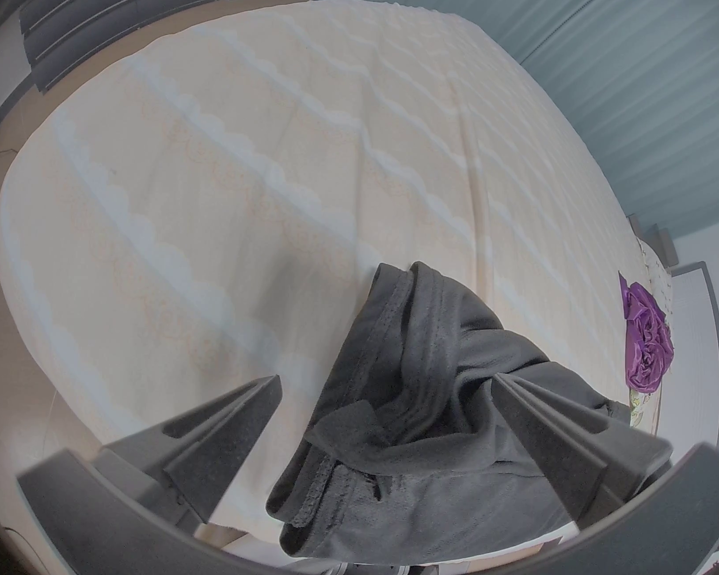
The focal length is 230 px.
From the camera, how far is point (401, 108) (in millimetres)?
184

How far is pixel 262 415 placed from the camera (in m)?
0.082

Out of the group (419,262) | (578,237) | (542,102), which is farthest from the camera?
(542,102)

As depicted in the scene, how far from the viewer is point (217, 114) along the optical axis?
11.8 centimetres

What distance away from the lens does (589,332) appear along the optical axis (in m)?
0.238

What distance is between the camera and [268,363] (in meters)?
0.107

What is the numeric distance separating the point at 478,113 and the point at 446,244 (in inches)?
9.71

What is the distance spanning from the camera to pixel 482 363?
0.134 metres

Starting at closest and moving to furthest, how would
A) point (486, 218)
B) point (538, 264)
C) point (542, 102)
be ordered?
point (486, 218)
point (538, 264)
point (542, 102)

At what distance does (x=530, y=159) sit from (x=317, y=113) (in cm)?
32.8

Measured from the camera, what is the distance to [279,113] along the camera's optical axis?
0.445ft

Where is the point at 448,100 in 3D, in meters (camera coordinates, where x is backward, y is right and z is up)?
(-0.220, 0.107, 0.233)

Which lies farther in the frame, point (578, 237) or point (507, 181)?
point (578, 237)

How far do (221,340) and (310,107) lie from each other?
172mm

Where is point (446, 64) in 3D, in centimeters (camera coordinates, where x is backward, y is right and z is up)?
(-25.0, 13.2, 35.5)

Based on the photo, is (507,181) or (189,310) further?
(507,181)

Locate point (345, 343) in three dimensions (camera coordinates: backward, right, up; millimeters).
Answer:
(-116, -7, -28)

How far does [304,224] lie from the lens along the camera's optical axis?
0.416ft

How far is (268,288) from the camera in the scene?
11.4 centimetres

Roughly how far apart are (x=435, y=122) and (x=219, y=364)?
0.895ft

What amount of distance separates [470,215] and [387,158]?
87mm

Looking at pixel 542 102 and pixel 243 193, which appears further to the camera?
pixel 542 102

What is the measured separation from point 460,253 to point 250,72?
0.226 metres
